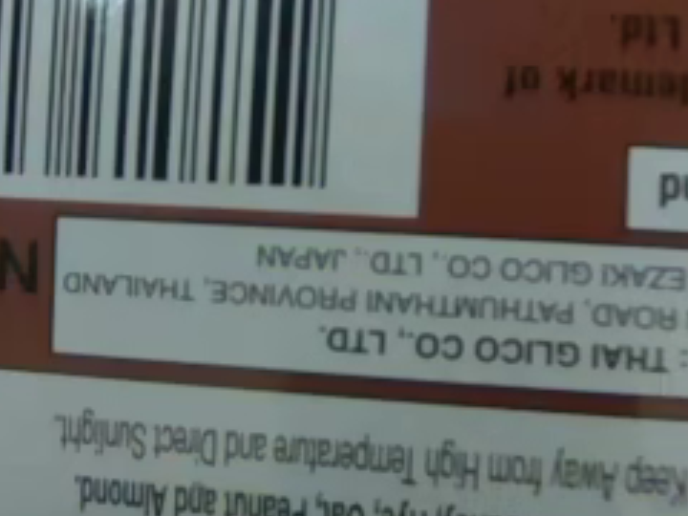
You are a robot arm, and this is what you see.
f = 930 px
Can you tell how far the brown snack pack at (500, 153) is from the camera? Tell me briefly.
The camera is 5.4 cm from the brown snack pack at (500, 153).
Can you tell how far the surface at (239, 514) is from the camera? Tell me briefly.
The camera is 5.5 cm from the surface at (239, 514).
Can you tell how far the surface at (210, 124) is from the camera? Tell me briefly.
The camera is 5.4 cm from the surface at (210, 124).
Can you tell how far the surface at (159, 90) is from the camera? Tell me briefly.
The camera is 5.4 cm from the surface at (159, 90).
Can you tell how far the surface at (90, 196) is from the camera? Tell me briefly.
The camera is 5.4 cm from the surface at (90, 196).
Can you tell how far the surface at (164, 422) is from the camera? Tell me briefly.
The camera is 5.5 cm from the surface at (164, 422).
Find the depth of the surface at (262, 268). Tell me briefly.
Around 5.4 cm.
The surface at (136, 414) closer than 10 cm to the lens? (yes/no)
Yes.
